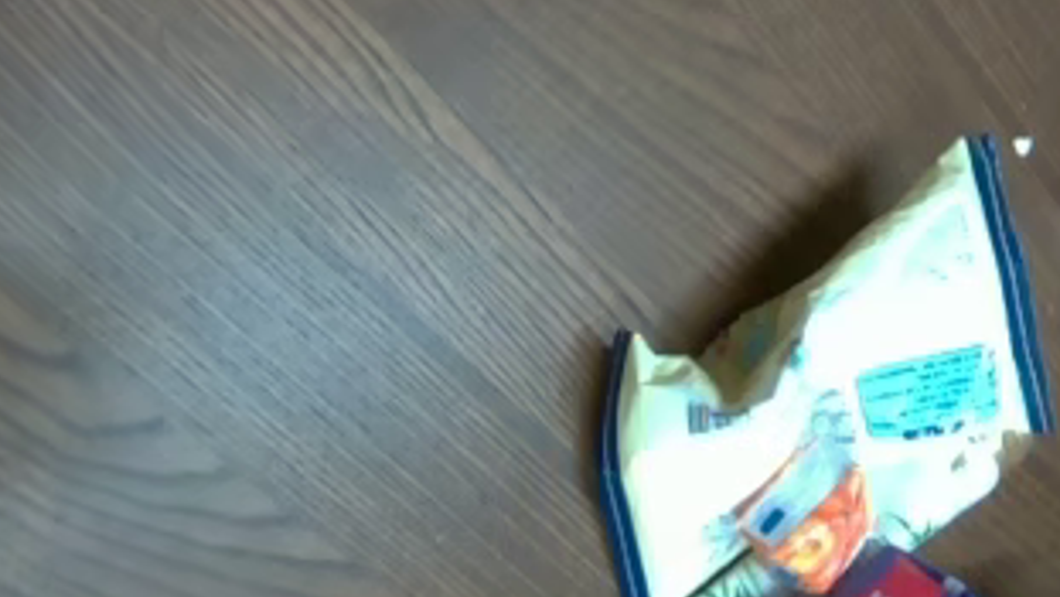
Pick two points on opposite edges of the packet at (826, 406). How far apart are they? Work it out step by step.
Real span: about 21.0 cm
Edges: (610, 530), (1028, 291)
Span in the image = sqrt((1028 - 610)^2 + (530 - 291)^2) = 482 px
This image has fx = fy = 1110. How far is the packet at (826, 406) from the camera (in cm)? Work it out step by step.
Distance from the camera = focal length * real span / span in the image = 1110 * 21.0 / 482 = 48.4 cm
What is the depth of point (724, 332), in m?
0.496
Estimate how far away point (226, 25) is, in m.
0.396
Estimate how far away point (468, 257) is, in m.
0.444
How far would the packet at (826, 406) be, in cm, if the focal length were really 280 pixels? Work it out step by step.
Distance from the camera = focal length * real span / span in the image = 280 * 21.0 / 482 = 12.2 cm
